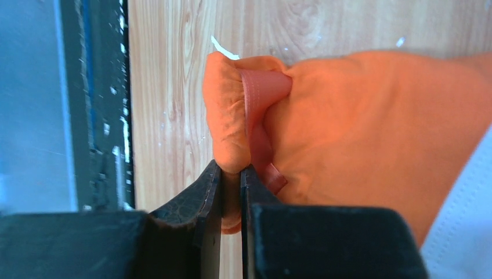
### In order to align with the orange cloth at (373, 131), should the arm translate left or right? Tell me briefly.
Looks like right.

### Need depth of the orange cloth from the camera. Answer in a sentence.
That's 0.100 meters.

